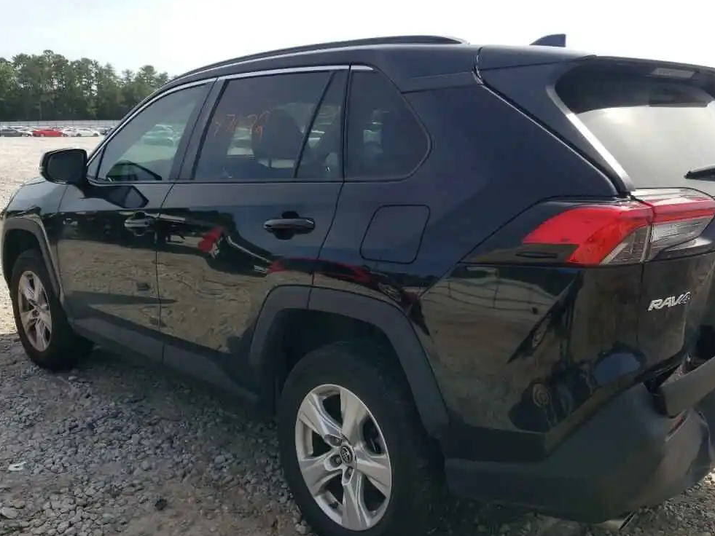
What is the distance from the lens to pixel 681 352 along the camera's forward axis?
7.14 feet

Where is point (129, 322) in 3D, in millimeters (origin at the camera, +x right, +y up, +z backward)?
(-1207, -288, -3903)

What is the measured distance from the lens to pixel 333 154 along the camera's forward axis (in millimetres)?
2821

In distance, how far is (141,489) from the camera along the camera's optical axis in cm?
333

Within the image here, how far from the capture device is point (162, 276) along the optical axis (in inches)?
139

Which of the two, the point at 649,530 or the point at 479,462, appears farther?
the point at 649,530

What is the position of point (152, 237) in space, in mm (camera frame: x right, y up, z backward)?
(-991, 147, -3572)

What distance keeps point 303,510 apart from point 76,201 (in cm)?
240

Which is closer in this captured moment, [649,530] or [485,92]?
[485,92]

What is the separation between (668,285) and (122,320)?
288 cm

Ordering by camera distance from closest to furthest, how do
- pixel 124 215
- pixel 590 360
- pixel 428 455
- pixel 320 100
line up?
pixel 590 360 < pixel 428 455 < pixel 320 100 < pixel 124 215

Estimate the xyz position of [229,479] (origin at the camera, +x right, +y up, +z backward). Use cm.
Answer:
(-60, -99, -340)

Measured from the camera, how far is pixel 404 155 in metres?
2.52

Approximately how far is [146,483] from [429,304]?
6.07ft

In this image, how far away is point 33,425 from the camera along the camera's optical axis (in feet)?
13.2

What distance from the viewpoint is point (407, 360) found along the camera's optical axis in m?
2.40

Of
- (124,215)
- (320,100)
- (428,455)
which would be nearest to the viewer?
(428,455)

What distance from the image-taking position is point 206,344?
3.34 metres

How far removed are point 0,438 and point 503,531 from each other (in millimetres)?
2649

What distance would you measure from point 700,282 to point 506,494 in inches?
34.9

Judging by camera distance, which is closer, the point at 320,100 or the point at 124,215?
the point at 320,100

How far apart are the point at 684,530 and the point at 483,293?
4.92 ft

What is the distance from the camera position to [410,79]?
259 cm
